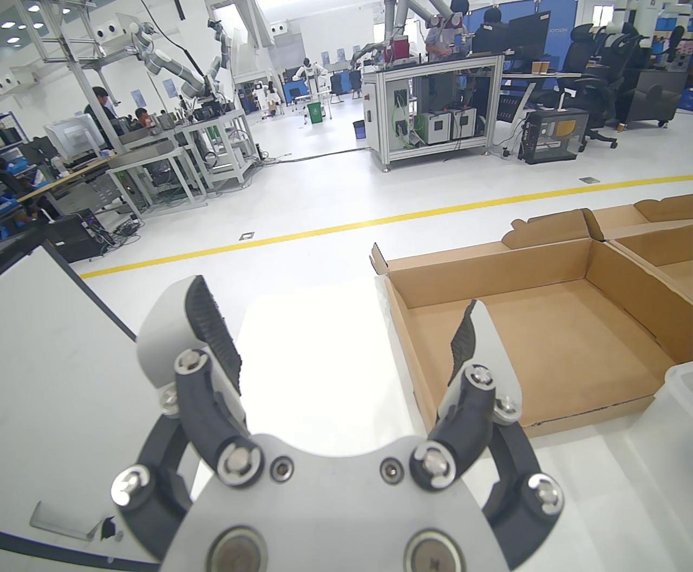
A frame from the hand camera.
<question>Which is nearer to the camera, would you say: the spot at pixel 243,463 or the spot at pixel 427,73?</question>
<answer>Closer: the spot at pixel 243,463</answer>
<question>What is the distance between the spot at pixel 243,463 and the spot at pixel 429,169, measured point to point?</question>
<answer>It's about 3.06m.</answer>
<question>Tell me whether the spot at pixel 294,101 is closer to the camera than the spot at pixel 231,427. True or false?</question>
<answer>False.</answer>
